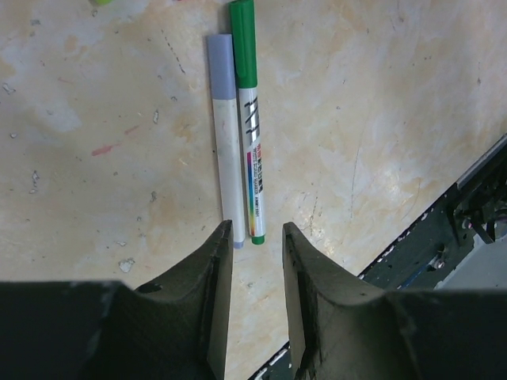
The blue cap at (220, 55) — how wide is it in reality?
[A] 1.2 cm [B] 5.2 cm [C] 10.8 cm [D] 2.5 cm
[A] 1.2 cm
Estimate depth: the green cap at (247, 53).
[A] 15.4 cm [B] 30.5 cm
[A] 15.4 cm
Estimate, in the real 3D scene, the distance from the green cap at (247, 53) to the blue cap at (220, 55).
1.4 cm
